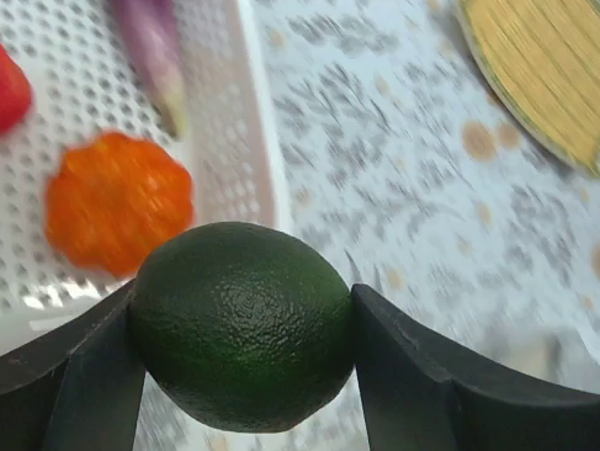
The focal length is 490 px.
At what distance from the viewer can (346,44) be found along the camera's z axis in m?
0.408

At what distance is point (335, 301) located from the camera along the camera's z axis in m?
0.128

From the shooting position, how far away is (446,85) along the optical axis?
0.449 meters

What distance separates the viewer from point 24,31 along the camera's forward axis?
288mm

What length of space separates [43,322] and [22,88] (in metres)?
0.128

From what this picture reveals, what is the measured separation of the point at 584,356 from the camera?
45.6cm

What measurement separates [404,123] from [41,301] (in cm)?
31.0

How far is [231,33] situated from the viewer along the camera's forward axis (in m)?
0.269

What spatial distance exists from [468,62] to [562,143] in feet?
0.391

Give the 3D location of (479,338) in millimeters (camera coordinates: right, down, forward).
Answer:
(146, 92, 405)

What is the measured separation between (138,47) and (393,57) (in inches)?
8.94

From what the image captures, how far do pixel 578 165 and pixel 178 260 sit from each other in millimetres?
464

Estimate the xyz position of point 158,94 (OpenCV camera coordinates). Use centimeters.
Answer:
(-9.1, -8.4, 30.3)

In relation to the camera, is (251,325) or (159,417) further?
(159,417)

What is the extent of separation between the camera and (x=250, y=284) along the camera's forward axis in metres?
0.118

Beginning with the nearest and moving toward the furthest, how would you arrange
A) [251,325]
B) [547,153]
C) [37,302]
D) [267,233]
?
[251,325]
[267,233]
[37,302]
[547,153]

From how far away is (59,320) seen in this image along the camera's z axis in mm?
264

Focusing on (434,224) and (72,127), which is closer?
(72,127)

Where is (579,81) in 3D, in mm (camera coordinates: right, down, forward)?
(289, -149, 529)

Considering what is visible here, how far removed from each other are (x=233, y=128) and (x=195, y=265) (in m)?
0.168

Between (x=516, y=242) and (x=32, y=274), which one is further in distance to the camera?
(x=516, y=242)

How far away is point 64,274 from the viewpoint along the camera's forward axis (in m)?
0.270

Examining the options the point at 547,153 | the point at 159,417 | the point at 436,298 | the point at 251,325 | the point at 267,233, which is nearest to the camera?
the point at 251,325
